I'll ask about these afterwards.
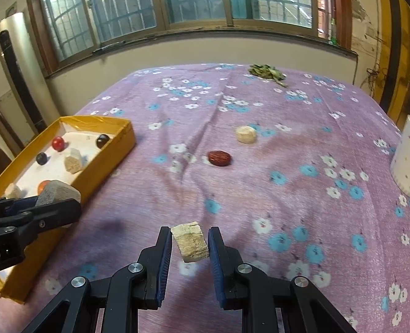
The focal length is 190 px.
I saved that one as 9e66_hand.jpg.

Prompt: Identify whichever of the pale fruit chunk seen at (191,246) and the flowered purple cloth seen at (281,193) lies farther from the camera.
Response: the flowered purple cloth

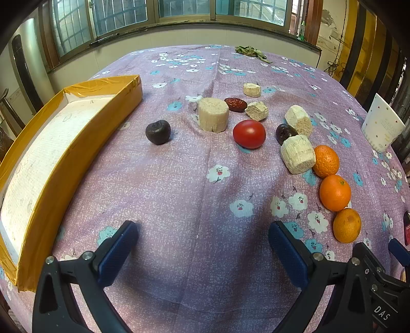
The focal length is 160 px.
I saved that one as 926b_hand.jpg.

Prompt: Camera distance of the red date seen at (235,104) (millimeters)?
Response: around 178 millimetres

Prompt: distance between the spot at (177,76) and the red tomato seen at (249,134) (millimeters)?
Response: around 221 millimetres

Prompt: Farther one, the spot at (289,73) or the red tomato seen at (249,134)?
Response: the spot at (289,73)

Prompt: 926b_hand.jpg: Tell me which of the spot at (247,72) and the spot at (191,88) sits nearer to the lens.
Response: the spot at (191,88)

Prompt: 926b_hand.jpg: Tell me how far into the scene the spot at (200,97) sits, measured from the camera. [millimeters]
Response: around 188 millimetres

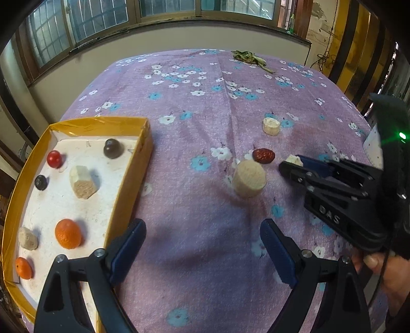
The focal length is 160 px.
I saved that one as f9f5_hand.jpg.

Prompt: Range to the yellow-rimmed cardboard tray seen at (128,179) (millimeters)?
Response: around 139 millimetres

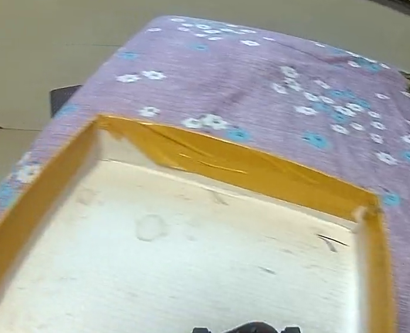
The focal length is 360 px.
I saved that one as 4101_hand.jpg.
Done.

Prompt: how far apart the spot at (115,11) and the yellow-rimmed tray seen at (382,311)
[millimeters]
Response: around 1318 millimetres

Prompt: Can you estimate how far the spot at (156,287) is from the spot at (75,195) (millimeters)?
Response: around 99 millimetres

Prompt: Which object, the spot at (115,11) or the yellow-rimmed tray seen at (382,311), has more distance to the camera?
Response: the spot at (115,11)

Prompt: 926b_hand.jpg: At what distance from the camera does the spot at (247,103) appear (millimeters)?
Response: around 198 millimetres

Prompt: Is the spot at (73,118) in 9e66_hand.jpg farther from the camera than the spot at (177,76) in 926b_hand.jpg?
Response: yep

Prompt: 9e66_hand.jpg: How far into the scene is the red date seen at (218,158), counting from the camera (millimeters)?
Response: around 231 millimetres

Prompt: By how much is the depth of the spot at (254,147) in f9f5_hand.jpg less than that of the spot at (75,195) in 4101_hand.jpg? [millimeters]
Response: 59 millimetres

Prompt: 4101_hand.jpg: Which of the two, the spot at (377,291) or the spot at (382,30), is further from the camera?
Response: the spot at (382,30)

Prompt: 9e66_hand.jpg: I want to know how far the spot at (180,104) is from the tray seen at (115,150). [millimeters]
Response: around 190 millimetres

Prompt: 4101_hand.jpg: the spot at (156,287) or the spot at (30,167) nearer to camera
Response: the spot at (156,287)

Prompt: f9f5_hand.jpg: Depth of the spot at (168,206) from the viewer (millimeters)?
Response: around 161 millimetres

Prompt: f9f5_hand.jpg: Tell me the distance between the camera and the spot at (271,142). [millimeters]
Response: around 205 millimetres

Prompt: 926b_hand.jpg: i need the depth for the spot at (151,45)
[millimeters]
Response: around 870 millimetres

